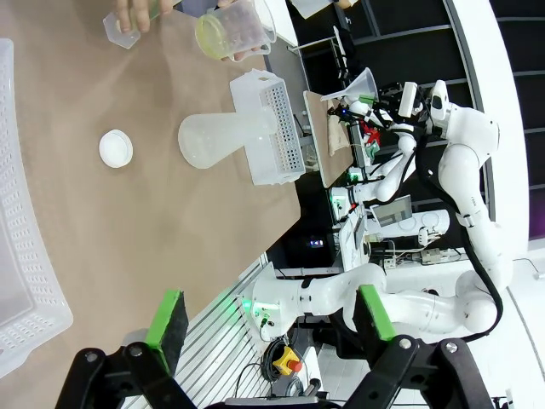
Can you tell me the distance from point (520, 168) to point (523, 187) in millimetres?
332

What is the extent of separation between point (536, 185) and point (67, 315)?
228.61 inches

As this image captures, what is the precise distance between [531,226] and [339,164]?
14.647ft

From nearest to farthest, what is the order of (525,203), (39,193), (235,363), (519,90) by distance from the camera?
(39,193)
(235,363)
(519,90)
(525,203)

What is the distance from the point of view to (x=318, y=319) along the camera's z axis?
10.344 ft

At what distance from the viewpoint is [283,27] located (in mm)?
1207

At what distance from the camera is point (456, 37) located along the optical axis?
11.645ft

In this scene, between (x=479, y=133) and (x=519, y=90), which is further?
(x=519, y=90)

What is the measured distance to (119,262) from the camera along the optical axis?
0.382 meters

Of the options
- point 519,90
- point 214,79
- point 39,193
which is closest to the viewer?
point 39,193

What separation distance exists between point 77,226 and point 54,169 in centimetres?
7.7

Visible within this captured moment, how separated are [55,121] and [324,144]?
1735mm

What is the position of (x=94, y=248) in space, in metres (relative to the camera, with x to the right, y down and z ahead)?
(-0.228, 0.049, 0.349)

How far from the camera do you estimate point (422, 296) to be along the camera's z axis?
0.742 metres

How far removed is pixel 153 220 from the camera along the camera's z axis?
1.483ft

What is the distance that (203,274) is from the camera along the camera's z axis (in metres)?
0.541

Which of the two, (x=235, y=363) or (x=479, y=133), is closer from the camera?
(x=479, y=133)

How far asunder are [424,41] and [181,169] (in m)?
4.920

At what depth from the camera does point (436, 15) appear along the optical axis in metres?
3.643

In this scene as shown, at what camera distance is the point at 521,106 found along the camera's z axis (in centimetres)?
342.7

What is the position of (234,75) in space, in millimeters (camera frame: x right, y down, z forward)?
(-95, -350, 748)

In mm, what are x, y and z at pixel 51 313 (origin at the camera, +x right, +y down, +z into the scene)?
(-217, 103, 238)

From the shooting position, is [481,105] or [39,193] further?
[481,105]
